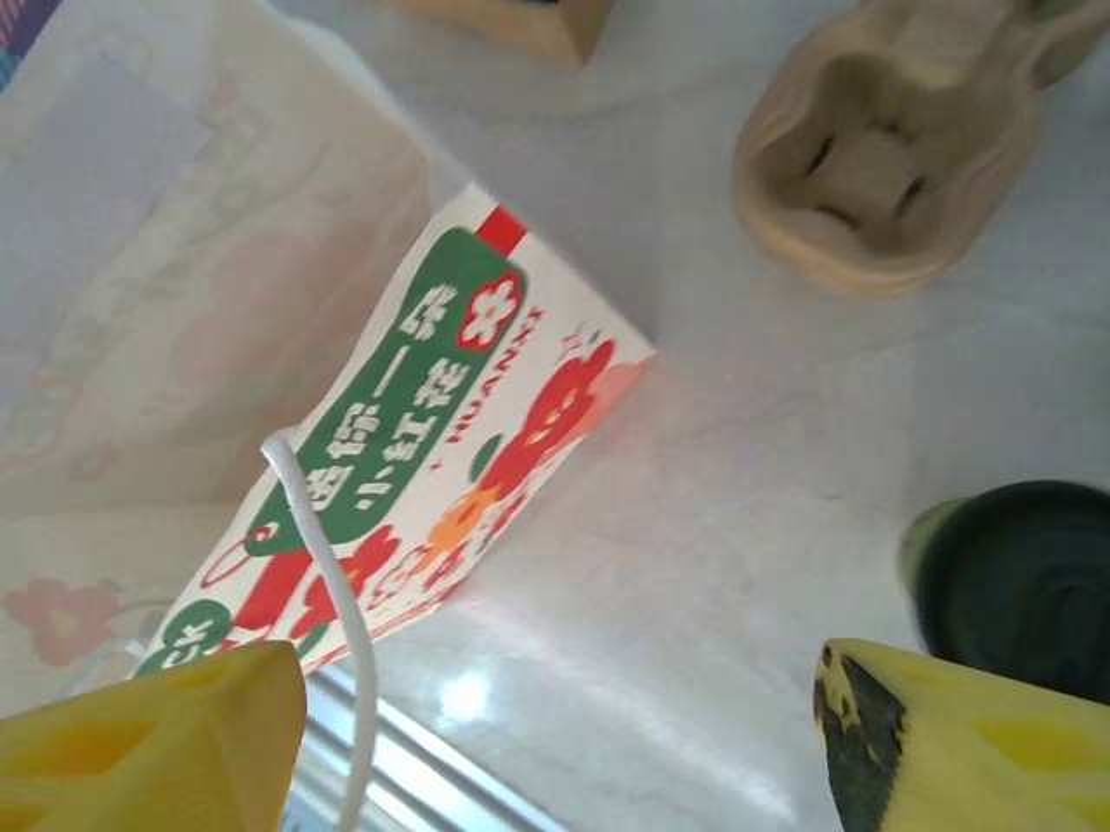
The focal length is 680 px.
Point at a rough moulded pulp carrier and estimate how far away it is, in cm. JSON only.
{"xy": [885, 156], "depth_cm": 31.9}
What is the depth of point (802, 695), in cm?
35.7
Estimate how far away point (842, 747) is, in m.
0.086
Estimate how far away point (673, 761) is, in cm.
37.3
